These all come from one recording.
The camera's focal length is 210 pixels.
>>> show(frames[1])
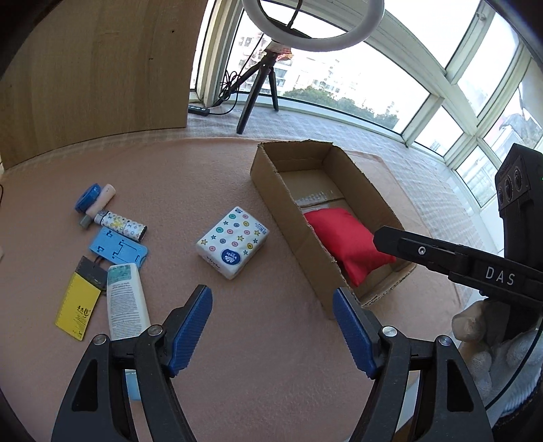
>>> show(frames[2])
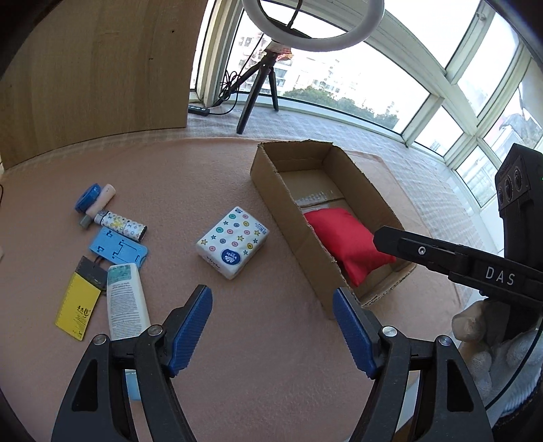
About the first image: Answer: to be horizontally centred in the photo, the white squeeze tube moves right.
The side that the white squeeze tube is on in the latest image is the left.
